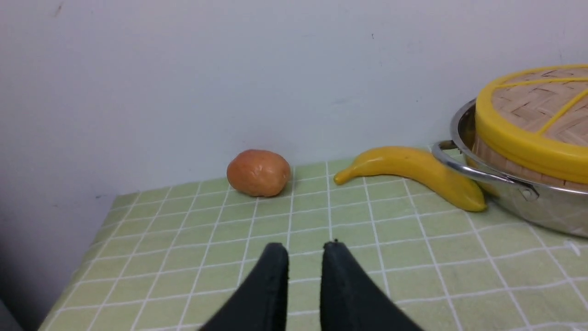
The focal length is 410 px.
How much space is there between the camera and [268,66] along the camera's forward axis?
0.49 meters

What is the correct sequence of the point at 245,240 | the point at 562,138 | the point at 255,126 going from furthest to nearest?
the point at 255,126, the point at 245,240, the point at 562,138

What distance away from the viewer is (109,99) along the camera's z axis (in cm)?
50.7

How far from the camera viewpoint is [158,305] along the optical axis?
15.07 inches

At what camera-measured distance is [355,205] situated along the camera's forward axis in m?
0.47

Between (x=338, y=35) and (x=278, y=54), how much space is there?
2.89 inches

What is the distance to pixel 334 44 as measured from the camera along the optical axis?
488 millimetres

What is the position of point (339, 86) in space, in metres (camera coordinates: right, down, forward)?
(0.054, -0.105, 0.516)

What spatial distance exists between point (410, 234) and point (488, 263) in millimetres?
74

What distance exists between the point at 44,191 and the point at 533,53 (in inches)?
25.86

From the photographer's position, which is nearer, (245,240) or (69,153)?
(245,240)

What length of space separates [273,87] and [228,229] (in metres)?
0.18

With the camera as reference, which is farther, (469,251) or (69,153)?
(69,153)

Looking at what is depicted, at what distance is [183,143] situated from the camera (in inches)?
21.45

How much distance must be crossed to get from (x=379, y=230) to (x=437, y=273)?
0.257 ft

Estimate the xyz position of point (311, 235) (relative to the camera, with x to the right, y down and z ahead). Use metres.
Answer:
(0.017, 0.067, 0.432)

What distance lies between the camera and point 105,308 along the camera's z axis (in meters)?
0.39

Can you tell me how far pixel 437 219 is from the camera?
42.1cm

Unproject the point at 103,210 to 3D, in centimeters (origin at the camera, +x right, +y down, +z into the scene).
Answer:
(-27.4, 5.7, 59.3)

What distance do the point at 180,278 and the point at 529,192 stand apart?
1.074 ft

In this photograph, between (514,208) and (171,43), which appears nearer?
(514,208)

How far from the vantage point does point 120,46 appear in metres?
0.47

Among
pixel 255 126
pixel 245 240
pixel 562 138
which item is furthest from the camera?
pixel 255 126
